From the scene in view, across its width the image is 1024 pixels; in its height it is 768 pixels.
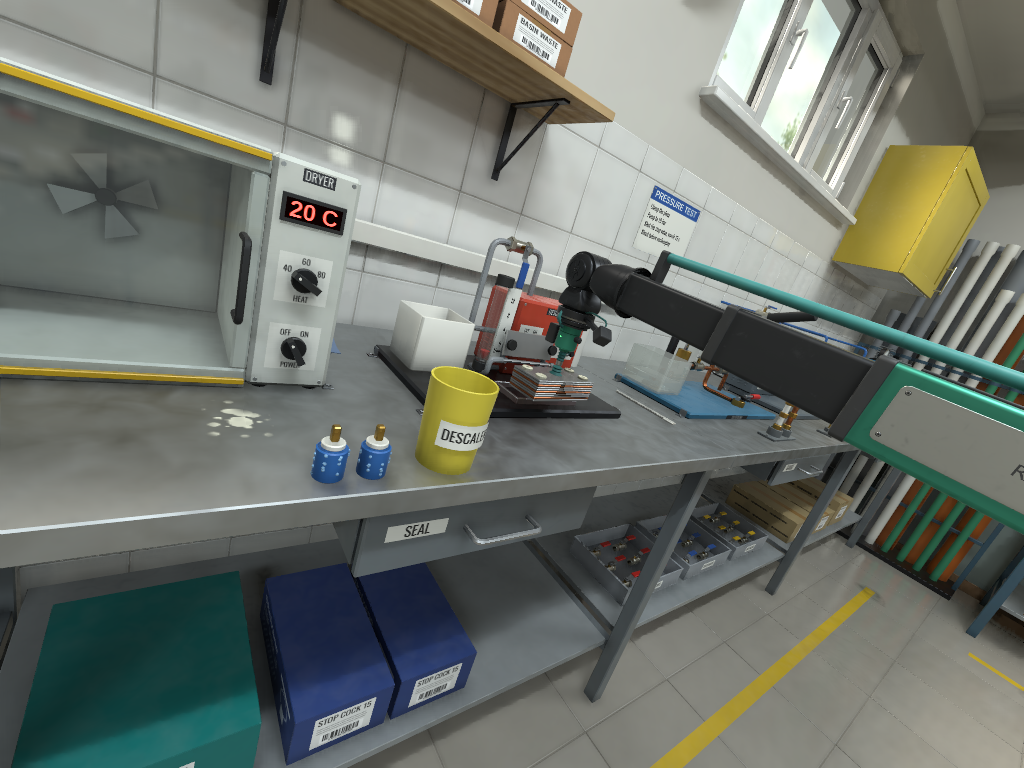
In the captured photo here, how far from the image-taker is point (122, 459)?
42.7 centimetres

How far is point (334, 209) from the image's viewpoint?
0.60 m

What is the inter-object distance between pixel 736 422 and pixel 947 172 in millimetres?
1936

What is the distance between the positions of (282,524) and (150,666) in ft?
1.84

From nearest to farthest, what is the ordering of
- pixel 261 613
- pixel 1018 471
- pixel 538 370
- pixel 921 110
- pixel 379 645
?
pixel 1018 471 < pixel 538 370 < pixel 379 645 < pixel 261 613 < pixel 921 110

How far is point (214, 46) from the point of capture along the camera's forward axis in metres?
0.78

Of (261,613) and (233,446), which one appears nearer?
(233,446)

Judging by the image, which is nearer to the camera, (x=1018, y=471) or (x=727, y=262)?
(x=1018, y=471)

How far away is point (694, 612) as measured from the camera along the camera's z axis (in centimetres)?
184.2

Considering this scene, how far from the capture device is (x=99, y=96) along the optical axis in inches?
17.16

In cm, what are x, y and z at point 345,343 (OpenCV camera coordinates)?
(-36.0, -8.7, 95.2)

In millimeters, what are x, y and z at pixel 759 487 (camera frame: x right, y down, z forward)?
(1391, 581, 2476)

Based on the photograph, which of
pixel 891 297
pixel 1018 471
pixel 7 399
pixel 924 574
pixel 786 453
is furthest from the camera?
pixel 891 297

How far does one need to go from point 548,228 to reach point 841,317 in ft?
3.14

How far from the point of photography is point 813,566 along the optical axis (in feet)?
8.29

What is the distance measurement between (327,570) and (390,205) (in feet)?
2.92

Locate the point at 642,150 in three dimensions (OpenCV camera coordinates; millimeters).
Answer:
(416, -745, 1406)

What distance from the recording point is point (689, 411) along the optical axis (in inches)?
48.30

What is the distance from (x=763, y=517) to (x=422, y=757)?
196.0 centimetres

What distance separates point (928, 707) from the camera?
1729mm

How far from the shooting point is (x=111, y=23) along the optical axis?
70.1 centimetres

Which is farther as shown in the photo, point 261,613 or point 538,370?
point 261,613

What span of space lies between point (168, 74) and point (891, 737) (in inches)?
106.91
